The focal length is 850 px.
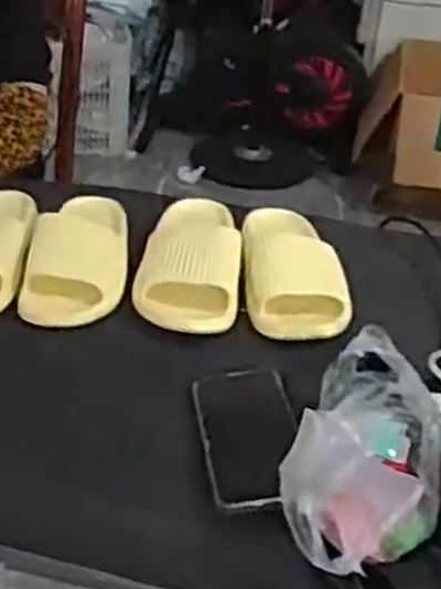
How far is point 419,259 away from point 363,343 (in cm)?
34.2

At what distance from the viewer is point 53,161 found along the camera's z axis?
1642mm

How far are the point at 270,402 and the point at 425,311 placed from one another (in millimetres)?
244

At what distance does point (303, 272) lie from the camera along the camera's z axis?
0.906 meters

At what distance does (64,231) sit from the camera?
3.013ft

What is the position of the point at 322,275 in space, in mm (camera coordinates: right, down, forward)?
(106, -20, 911)

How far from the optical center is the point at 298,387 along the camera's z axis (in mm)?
796

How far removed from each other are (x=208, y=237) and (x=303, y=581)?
1.365 ft

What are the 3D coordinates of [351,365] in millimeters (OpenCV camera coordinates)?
(107, 59, 714)

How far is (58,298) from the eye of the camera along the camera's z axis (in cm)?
87.6

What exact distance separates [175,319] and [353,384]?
0.203m

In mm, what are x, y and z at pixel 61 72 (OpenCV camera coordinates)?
(-317, -440, 1677)

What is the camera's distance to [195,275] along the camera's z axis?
88.6 cm

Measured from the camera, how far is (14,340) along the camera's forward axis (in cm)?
85.1

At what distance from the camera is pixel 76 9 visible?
5.497 feet

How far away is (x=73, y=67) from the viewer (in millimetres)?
1681
